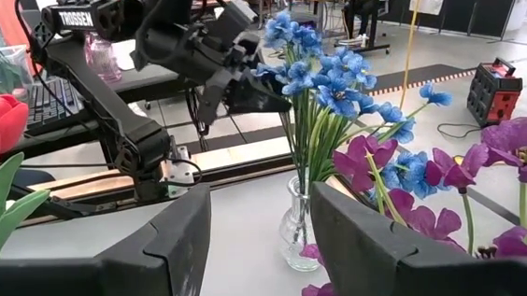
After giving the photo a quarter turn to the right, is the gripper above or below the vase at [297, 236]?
above

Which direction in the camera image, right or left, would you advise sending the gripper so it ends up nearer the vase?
right

